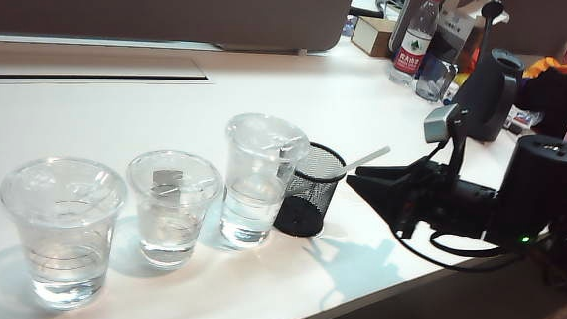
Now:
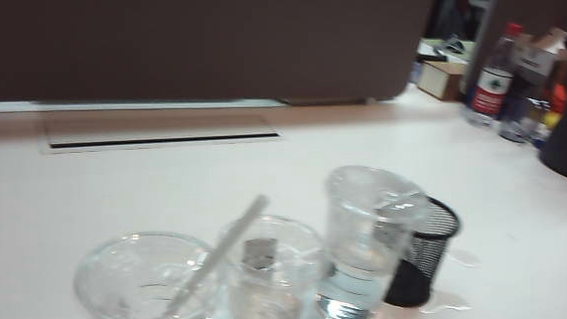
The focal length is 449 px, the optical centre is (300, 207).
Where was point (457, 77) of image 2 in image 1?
[387, 34]
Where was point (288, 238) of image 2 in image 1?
[190, 170]
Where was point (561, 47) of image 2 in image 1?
[479, 14]
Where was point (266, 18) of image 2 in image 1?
out of view
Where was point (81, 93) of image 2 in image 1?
[12, 24]
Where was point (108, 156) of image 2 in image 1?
[37, 88]
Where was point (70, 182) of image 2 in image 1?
[0, 111]
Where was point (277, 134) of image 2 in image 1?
[206, 78]
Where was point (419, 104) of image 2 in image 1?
[349, 58]
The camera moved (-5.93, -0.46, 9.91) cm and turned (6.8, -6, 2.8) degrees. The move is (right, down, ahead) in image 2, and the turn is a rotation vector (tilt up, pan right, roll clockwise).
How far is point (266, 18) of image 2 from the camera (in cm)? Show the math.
Match in image 1: out of view, so can't triangulate
Depth ≈ 86.0 cm
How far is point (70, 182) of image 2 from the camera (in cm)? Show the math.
Match in image 1: (0, 111)
Lens distortion: small
Without the rotation = (0, 111) rotated by (-6.8, 6, -2.8) degrees = (65, 182)
Shift in x = 65 − 70 = -5 px, too small to triangulate
Depth ≈ 60.4 cm
